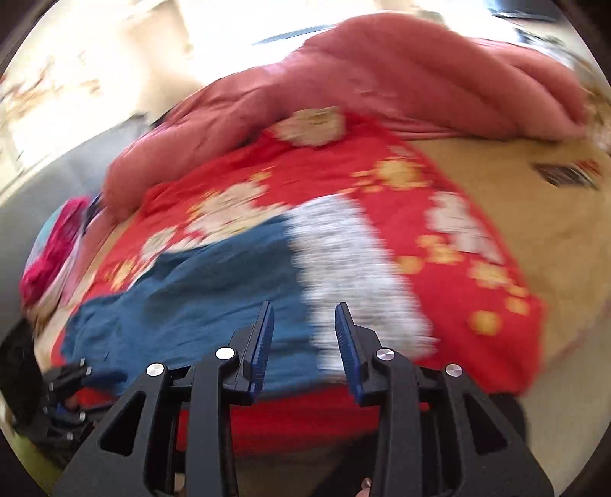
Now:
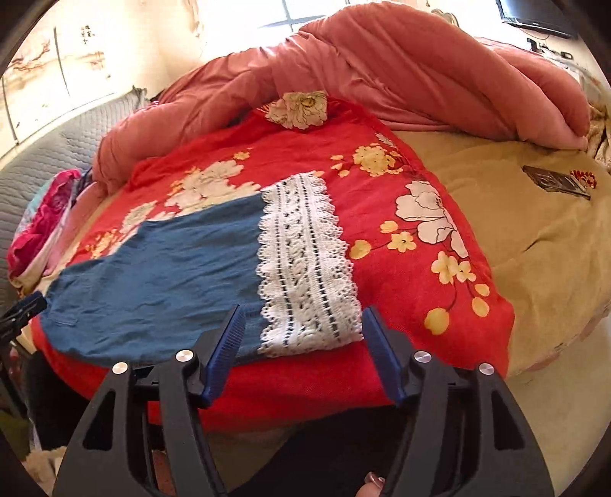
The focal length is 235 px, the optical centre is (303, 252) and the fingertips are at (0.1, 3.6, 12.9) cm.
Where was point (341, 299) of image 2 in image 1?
[396, 313]
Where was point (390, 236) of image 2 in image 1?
[429, 249]
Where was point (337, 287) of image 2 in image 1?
[390, 303]
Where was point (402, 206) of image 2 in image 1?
[434, 219]
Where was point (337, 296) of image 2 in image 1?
[392, 311]
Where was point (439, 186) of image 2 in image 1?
[464, 195]
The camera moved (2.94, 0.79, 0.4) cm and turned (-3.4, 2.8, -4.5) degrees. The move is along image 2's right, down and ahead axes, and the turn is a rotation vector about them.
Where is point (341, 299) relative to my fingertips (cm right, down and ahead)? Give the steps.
Same point in image 1: (396, 313)
Lens distortion: too large to triangulate
Estimated depth: about 14.4 cm
Right of the camera = (x - centre x) * depth / focal length = (341 - 303) * 14.4 / 235 = 2.3 cm
Down from the camera = (y - centre y) * depth / focal length = (299 - 252) * 14.4 / 235 = 2.9 cm
From the fingertips = (right, down, depth) - fingertips = (2.3, 2.9, 14.4) - (0.1, 3.6, 12.9) = (2.2, -0.7, 1.5) cm
Between the fingers? no
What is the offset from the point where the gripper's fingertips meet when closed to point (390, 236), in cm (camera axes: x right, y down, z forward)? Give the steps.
Same point in image 1: (429, 249)
Lens distortion: too large to triangulate
Estimated depth: about 17.8 cm
Right of the camera: about 6.9 cm
Down from the camera: about -1.2 cm
From the fingertips = (right, down, depth) - fingertips = (6.9, -1.2, 17.8) - (0.1, 3.6, 12.9) = (6.8, -4.8, 4.9) cm
Between the fingers? no
